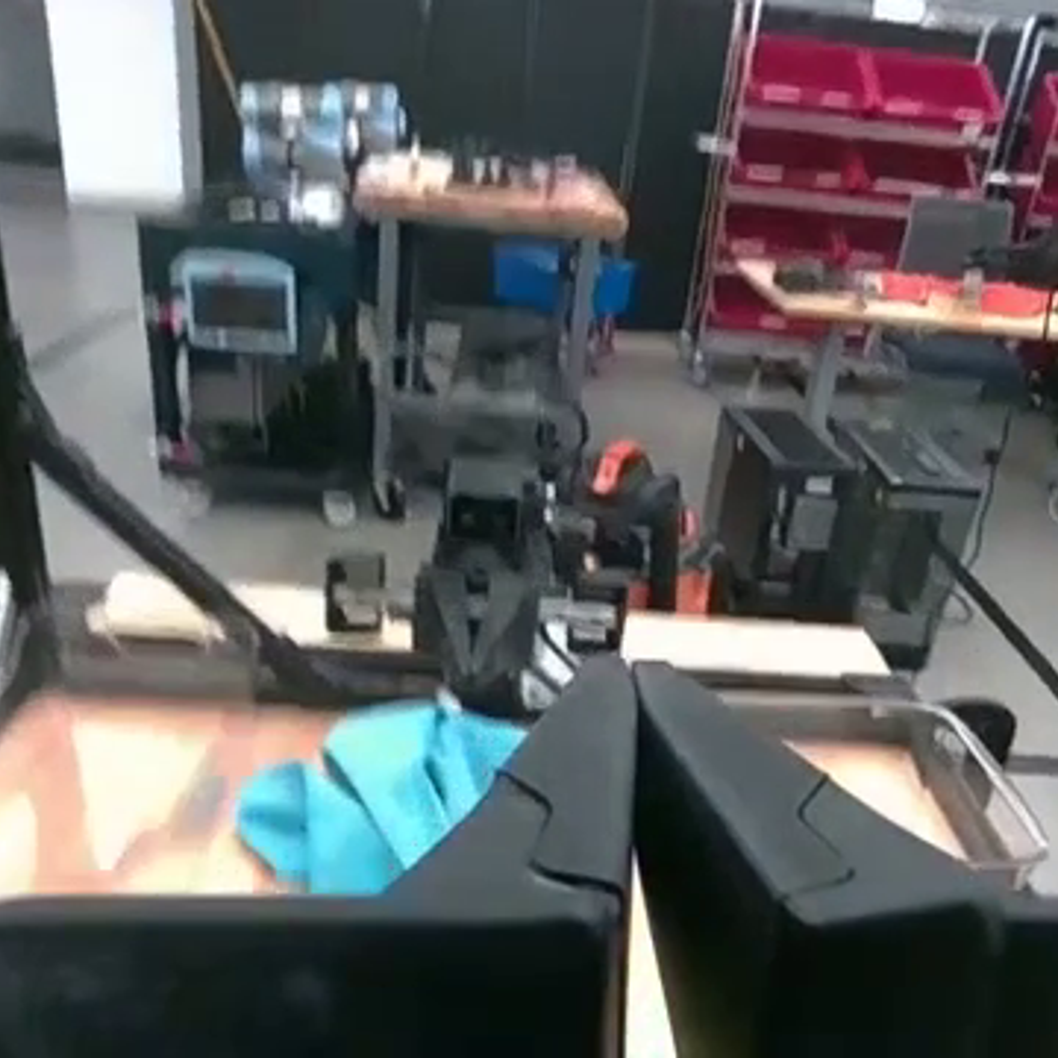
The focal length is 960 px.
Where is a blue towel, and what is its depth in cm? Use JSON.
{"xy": [342, 824], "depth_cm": 59.3}
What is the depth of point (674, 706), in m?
0.092
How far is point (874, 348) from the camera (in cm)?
352.3
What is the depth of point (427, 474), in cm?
304.7
